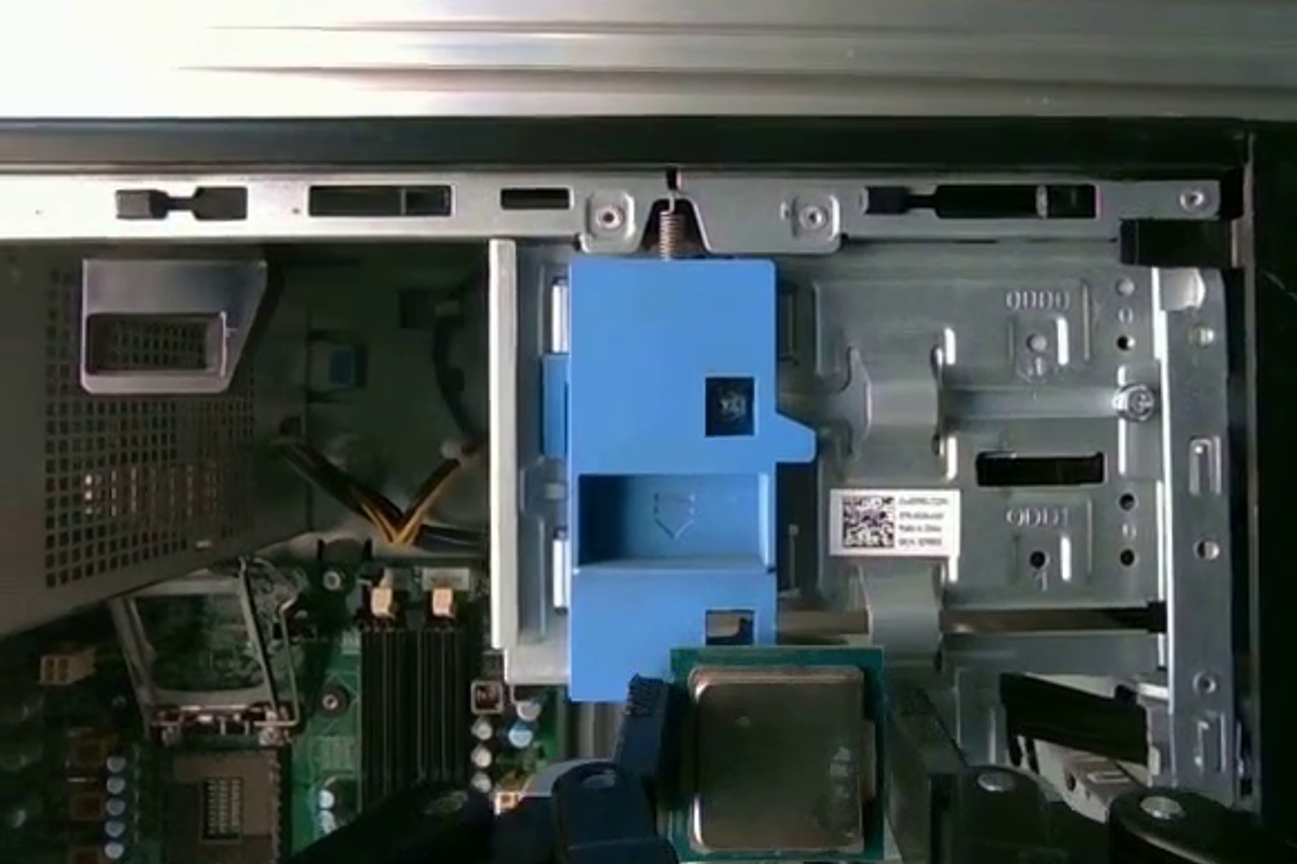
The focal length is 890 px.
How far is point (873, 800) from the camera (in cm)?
15.0
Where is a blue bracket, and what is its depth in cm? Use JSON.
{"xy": [677, 443], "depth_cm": 16.4}
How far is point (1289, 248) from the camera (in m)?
0.164
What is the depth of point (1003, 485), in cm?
17.6
